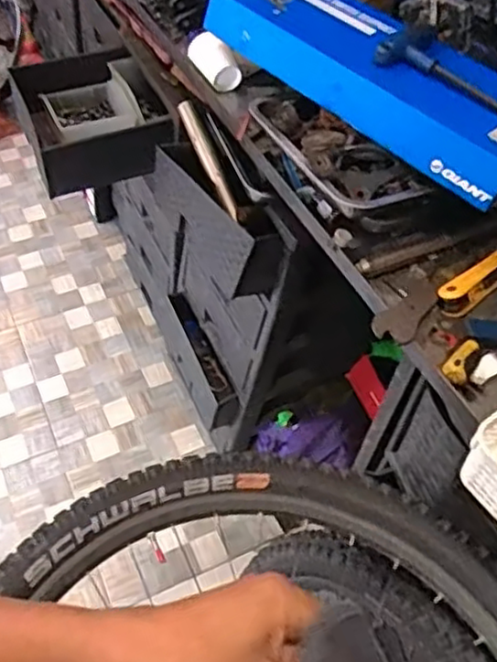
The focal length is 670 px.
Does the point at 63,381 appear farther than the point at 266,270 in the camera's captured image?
Yes

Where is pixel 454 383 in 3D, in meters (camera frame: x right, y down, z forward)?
(0.226, 0.056, 0.777)

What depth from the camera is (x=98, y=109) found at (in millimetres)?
1376

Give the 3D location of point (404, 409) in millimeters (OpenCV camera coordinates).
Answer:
(202, 100, 918)

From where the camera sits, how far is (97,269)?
1.950m

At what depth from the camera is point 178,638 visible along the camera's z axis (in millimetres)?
376

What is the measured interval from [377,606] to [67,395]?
40.44 inches

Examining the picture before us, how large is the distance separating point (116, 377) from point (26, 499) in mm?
366

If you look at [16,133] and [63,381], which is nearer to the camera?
[63,381]

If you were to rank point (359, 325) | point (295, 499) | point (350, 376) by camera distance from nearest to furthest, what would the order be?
point (295, 499) → point (359, 325) → point (350, 376)

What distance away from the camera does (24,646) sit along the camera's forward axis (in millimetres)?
373

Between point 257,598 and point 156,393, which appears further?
point 156,393

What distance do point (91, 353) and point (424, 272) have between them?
1.083m

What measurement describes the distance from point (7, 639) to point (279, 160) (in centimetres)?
77.8

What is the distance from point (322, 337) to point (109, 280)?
84.5 centimetres

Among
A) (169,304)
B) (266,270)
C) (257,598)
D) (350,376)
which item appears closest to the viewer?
(257,598)

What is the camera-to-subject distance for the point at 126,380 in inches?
67.86

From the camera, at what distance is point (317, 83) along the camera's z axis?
90.7cm

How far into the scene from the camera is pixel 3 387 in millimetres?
1677

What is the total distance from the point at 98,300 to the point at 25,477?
53.0 cm

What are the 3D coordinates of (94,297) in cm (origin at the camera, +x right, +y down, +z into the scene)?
(-43.4, -9.4, 187.3)

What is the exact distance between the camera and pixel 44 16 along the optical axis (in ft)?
6.704

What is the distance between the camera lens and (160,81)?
1271 mm
